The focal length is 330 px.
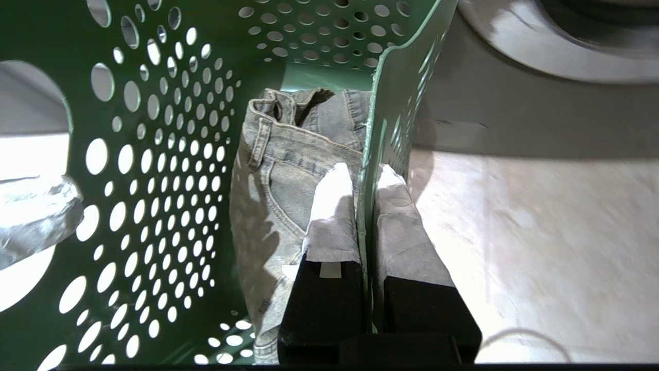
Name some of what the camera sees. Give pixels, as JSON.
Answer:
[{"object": "clothes", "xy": [288, 170]}]

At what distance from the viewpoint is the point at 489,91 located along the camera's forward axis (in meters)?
0.418

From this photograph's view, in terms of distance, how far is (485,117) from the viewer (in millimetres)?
421

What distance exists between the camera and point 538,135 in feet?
1.362

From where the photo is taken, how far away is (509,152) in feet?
1.375
